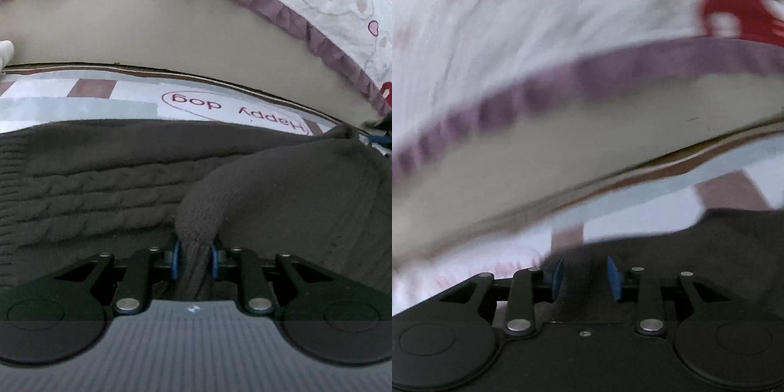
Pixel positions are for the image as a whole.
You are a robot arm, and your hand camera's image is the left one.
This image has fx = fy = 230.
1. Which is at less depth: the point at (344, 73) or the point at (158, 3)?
Comparing how far the point at (344, 73) and the point at (158, 3) are from the camera, the nearer is the point at (158, 3).
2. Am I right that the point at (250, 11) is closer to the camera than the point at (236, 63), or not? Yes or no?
Yes
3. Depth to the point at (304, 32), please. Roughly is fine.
The point at (304, 32) sits 348 millimeters from the camera.
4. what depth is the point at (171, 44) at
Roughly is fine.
The distance between the lens and the point at (171, 44) is 368 millimeters.
